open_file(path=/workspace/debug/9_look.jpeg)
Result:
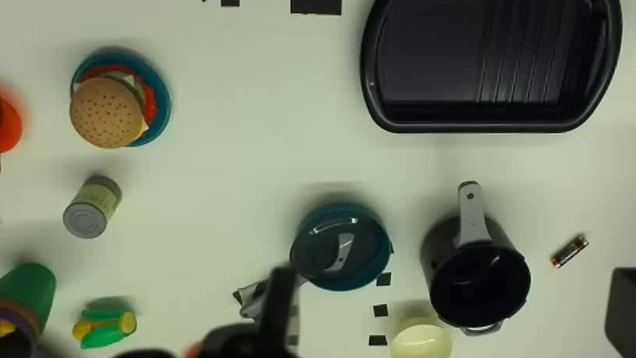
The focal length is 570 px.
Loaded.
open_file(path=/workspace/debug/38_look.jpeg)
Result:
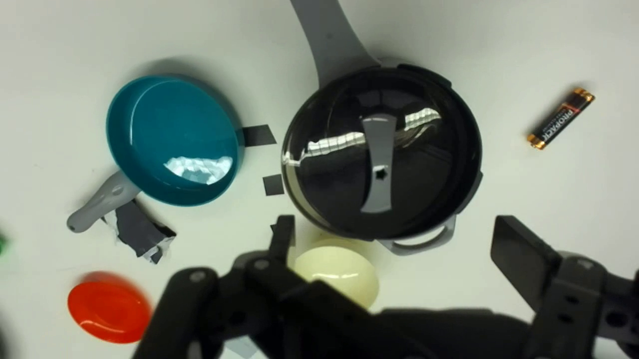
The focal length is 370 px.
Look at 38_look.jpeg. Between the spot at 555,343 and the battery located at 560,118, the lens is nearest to the spot at 555,343.
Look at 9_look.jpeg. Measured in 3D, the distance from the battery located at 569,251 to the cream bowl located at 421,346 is 225 millimetres.
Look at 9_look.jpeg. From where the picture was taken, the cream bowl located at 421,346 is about 743 millimetres away.
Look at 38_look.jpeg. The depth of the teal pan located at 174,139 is 320 millimetres.
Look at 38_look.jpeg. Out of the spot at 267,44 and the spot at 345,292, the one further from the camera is the spot at 345,292.
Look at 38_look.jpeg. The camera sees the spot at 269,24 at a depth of 271 millimetres.
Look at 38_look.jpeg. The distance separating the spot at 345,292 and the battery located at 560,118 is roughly 228 millimetres.
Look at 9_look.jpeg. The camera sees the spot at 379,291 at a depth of 727 millimetres.
